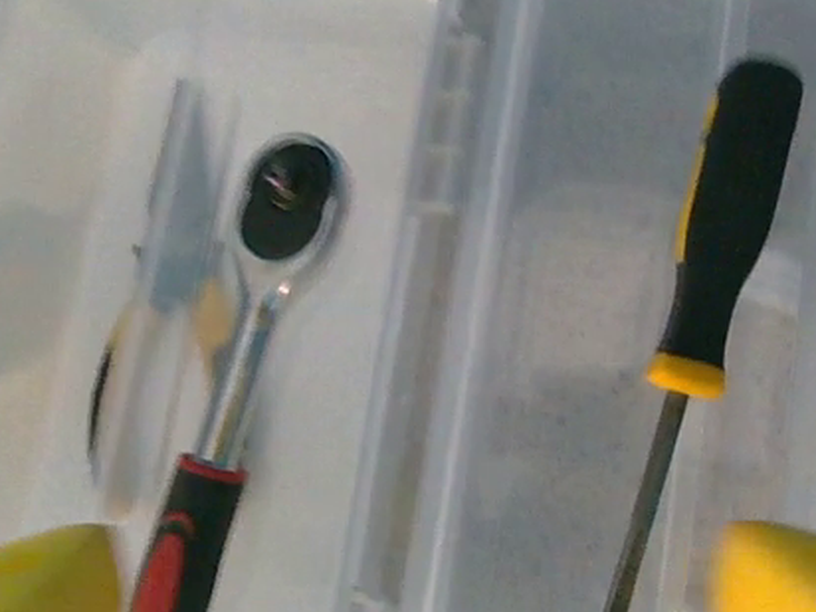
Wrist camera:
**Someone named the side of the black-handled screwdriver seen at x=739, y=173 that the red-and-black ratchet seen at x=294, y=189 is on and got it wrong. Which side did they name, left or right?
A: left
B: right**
B

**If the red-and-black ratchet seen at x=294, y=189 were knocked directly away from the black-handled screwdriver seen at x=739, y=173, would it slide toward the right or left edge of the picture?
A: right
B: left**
B

